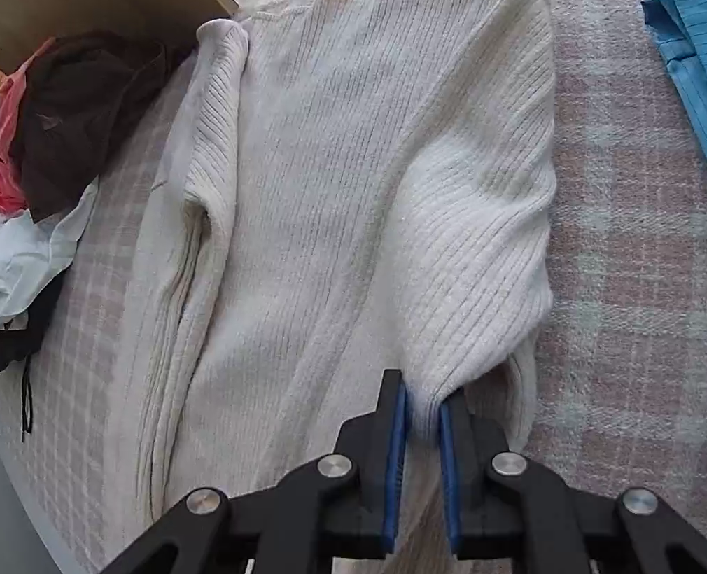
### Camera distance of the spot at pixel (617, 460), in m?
approximately 0.112 m

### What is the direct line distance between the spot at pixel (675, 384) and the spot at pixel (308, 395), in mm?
approximately 138 mm

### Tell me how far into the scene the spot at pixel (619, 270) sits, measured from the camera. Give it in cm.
approximately 12.6 cm

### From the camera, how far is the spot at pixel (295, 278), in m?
approximately 0.195 m

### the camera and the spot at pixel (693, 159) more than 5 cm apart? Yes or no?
yes

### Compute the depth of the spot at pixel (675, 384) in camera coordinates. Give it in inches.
approximately 4.2 in

